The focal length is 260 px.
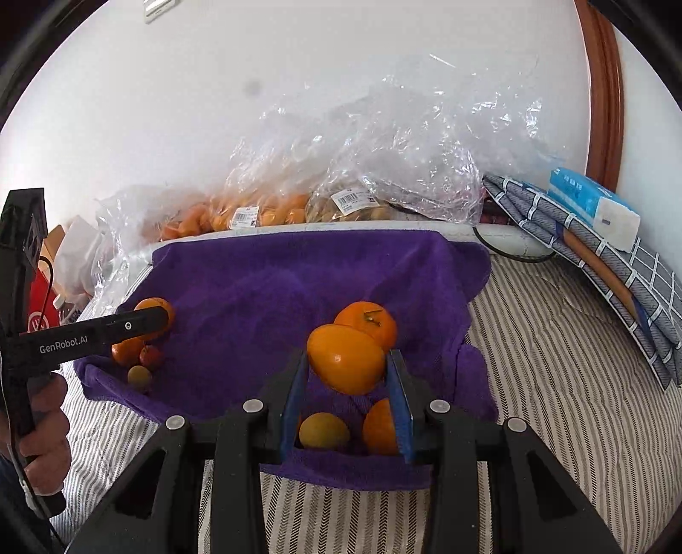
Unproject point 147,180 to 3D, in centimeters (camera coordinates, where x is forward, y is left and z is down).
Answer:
(40.5, 42.5, -23.5)

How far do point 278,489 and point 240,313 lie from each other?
15.8 cm

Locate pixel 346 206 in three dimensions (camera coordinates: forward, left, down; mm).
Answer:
(307, 0, -101)

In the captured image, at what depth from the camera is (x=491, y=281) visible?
0.232 metres

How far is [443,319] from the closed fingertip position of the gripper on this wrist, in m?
0.082

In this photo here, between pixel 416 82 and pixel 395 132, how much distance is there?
7.9 cm

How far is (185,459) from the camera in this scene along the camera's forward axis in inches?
2.09

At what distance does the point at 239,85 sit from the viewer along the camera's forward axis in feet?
0.988

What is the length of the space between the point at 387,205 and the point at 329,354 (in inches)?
10.55

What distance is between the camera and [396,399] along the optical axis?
0.093 meters

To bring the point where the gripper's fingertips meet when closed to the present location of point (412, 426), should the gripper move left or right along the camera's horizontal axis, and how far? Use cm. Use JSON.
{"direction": "right", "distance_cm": 1.9}

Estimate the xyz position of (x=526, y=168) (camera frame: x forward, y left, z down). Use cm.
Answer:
(18.9, -17.3, -11.7)

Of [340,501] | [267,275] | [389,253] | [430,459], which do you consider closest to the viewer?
[430,459]

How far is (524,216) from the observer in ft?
0.772

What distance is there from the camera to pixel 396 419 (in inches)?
3.45

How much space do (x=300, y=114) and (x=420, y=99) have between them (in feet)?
0.609

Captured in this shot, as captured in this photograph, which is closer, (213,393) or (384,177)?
(213,393)

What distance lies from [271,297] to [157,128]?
0.446 metres

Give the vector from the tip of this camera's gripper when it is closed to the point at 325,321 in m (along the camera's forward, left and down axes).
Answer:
(0.072, 0.017, -0.012)

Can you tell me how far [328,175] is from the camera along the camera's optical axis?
0.332m

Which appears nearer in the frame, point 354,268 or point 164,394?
point 164,394

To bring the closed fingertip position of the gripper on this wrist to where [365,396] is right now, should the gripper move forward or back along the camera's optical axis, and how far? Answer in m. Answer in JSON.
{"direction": "forward", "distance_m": 0.024}

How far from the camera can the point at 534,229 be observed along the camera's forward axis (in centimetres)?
22.1

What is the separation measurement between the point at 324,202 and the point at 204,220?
0.727 ft

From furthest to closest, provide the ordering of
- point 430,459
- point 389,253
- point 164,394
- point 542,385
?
point 389,253
point 164,394
point 542,385
point 430,459

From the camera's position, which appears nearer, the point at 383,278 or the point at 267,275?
the point at 383,278

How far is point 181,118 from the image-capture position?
1.084ft
